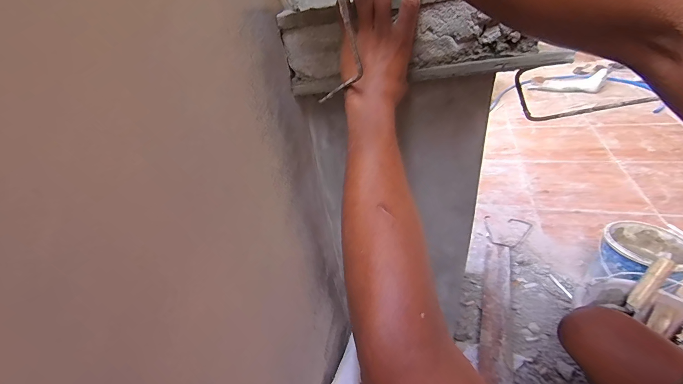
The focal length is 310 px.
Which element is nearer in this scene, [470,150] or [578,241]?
[470,150]

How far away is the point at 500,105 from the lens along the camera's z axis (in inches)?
82.50

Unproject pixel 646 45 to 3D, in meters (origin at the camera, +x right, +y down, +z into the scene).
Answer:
(0.199, -0.096, 0.202)

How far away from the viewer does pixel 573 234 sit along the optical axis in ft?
3.504

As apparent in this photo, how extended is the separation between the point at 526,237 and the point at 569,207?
0.253m

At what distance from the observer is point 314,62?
41.6cm

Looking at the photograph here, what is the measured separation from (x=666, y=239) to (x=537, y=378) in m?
0.539

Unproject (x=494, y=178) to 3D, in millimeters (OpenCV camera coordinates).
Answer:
(683, -62, 1377)

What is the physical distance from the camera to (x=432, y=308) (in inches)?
8.54

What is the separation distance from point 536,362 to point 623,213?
811 millimetres

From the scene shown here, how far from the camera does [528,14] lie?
23.2cm

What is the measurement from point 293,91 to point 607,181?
1502 millimetres

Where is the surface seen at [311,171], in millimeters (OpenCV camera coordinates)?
(-51, -36, 524)

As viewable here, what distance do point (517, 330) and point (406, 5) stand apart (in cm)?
79.2

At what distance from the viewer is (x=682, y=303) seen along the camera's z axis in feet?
1.994

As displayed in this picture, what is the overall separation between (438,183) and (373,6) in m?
0.291

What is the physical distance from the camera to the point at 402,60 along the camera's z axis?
0.344 metres

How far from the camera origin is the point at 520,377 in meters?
0.666

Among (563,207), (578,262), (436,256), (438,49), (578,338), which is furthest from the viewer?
(563,207)

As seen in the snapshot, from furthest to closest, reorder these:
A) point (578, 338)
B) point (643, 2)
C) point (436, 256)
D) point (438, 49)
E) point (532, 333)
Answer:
point (532, 333) → point (436, 256) → point (578, 338) → point (438, 49) → point (643, 2)

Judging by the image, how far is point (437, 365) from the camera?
7.46 inches

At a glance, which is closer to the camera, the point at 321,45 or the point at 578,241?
the point at 321,45

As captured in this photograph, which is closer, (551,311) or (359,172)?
(359,172)
